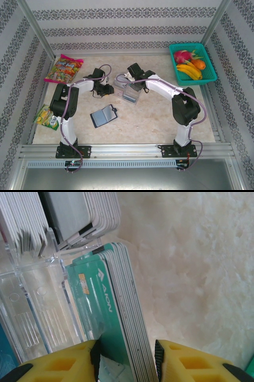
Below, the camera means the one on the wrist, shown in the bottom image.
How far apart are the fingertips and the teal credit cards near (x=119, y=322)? 2.8 centimetres
